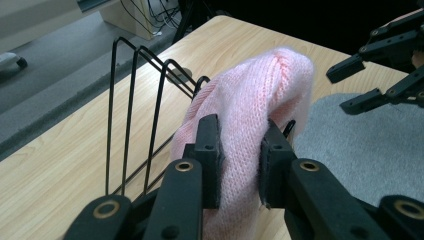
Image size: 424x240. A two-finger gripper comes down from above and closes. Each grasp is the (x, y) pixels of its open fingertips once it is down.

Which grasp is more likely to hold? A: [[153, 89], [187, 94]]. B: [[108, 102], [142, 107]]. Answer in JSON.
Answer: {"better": "A", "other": "misses"}

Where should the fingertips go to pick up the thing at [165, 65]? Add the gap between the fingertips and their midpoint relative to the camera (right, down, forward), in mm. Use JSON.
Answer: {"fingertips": [[156, 88], [185, 92]], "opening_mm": 29, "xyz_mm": [-40, -28, 206]}

